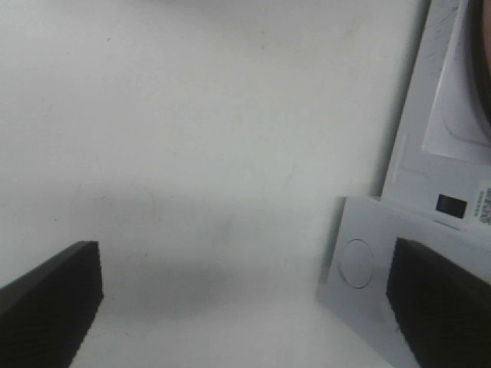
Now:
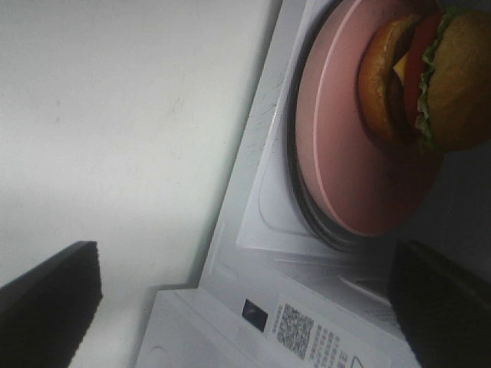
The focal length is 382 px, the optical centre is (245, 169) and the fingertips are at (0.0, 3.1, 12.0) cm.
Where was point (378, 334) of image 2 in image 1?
out of view
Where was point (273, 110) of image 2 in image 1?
[455, 14]
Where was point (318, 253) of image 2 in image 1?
out of view
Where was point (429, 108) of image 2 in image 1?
out of view
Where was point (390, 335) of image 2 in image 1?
out of view
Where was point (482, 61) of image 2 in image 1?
out of view
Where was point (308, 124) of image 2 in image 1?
out of view
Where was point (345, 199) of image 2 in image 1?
out of view
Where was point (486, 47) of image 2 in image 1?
out of view
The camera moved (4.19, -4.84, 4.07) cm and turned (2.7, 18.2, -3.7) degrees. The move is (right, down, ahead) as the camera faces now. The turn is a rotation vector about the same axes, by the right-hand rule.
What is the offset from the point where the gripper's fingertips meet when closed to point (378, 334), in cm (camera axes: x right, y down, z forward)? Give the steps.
In image 1: out of view, so can't triangulate
Depth by eye ≈ 16.4 cm
Right of the camera = (x - centre x) · depth / focal length = (378 - 245) · 16.4 / 382 = 5.7 cm
Down from the camera = (y - centre y) · depth / focal length = (334 - 169) · 16.4 / 382 = 7.1 cm
Offset = (right, down, depth) - fingertips = (5.7, 7.1, 16.4) - (0.0, 3.1, 12.0) = (5.7, 4.0, 4.4) cm
Would the fingertips close on that exact spot? no
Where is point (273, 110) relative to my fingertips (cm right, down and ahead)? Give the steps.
In image 1: (455, 14)
Lens distortion: small
Corrected for the turn = (455, 14) rotated by (-2.7, -18.2, 3.7) degrees = (322, 59)
Parallax in y = 59 - 110 = -51 px
Pixels from centre = 59 - 169 = -110 px
Depth = (focal length · move down - pixels from centre · move ahead) / parallax = (382 · (-4.84) - (-110) · 4.07) / (-51) = (-1848.88 - (-447.7)) / (-51) = -1401.18 / (-51) = 27.5 cm
Right of the camera = (x - centre x) · depth / focal length = (273 - 245) · 27.5 / 382 = 2.0 cm
Down from the camera = (y - centre y) · depth / focal length = (110 - 169) · 27.5 / 382 = -4.2 cm
Offset = (right, down, depth) - fingertips = (2.0, -4.2, 27.5) - (0.0, 3.1, 12.0) = (2.0, -7.3, 15.5) cm
Would the fingertips close on that exact spot? no
